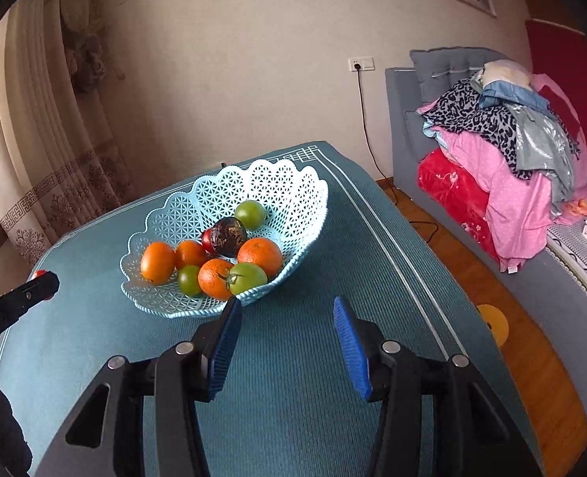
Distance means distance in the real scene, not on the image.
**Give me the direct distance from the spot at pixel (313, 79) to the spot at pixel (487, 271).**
1407 millimetres

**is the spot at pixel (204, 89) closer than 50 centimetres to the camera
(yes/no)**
no

